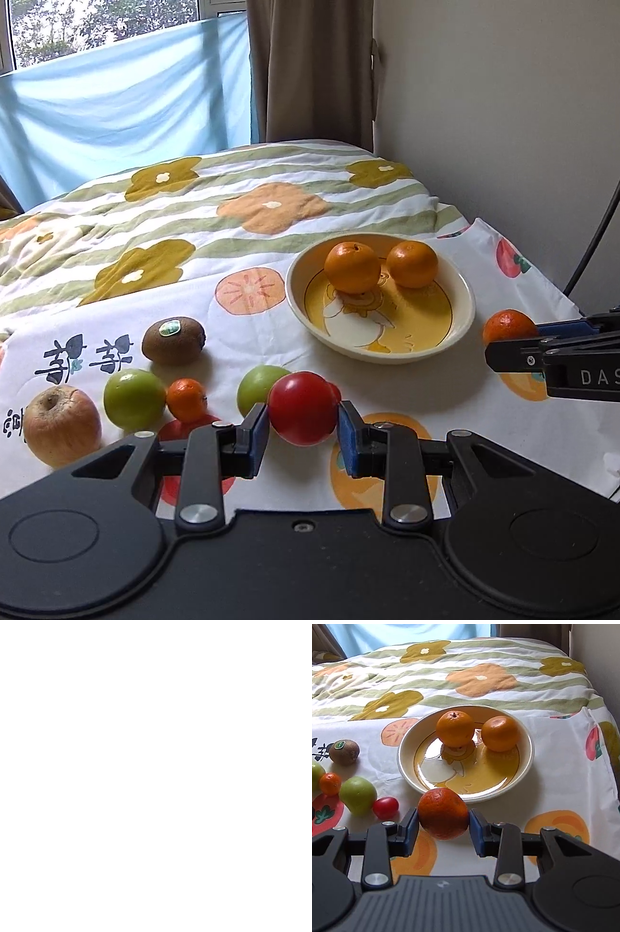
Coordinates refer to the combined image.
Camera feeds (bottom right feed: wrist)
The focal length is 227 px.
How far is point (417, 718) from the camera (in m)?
0.448
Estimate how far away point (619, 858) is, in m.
0.161
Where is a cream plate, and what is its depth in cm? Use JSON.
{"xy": [526, 762], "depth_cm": 29.2}
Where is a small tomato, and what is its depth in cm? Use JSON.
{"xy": [385, 807], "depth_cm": 28.6}
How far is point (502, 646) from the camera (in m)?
1.058
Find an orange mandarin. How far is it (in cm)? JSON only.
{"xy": [443, 812], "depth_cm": 13.0}
